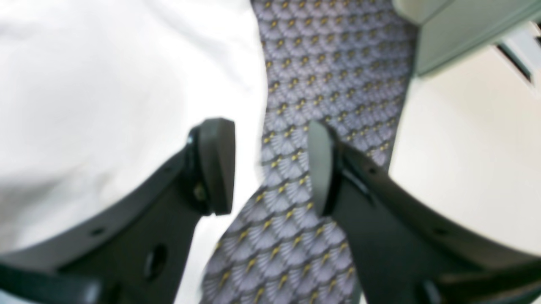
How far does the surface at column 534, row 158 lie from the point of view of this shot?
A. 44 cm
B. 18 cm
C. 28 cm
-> A.
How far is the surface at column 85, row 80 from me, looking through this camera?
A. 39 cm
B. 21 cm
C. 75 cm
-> B.
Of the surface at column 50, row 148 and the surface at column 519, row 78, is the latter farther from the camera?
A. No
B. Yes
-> B.
